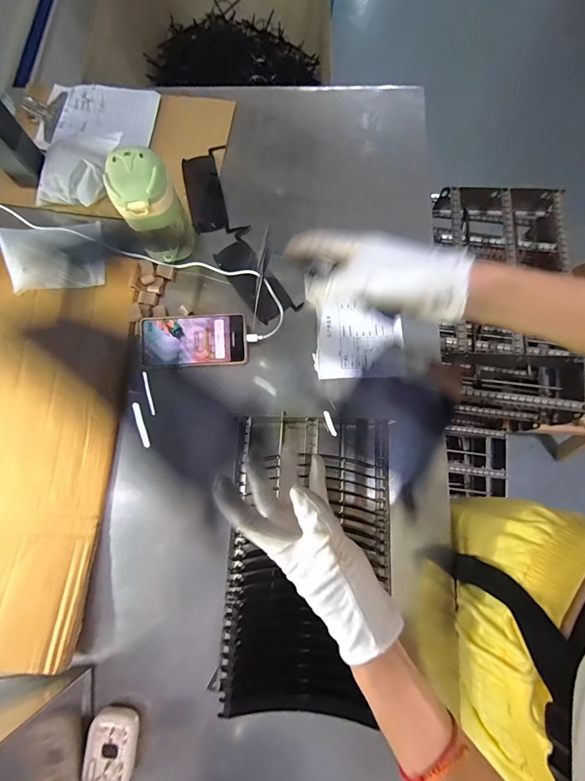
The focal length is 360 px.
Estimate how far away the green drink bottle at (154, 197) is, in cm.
52.3
